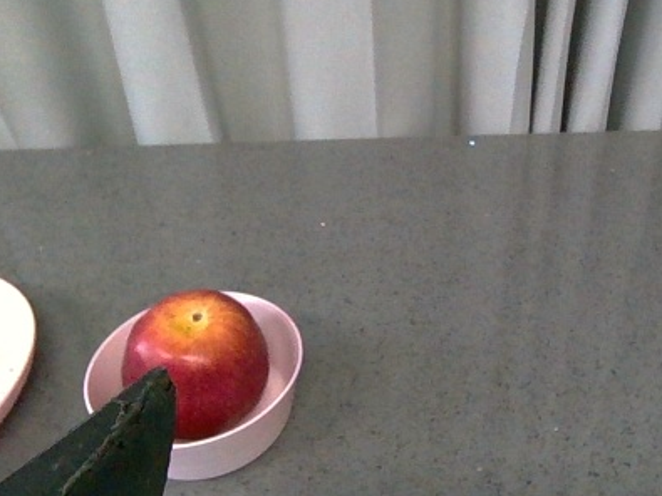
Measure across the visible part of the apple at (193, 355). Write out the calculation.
True span ≈ 7.8 cm
Endpoints: (148, 311), (249, 409)
Span in pixels = √((249 - 148)² + (409 - 311)²) = 141 px
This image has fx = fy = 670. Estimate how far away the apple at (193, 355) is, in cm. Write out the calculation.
Depth = focal length × true span / span in pixels = 670 × 7.8 / 141 = 37.1 cm
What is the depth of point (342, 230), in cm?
58.1
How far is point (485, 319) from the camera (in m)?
0.477
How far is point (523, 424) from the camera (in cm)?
39.5
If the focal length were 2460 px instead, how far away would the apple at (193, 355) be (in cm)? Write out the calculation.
Depth = focal length × true span / span in pixels = 2460 × 7.8 / 141 = 136.1 cm
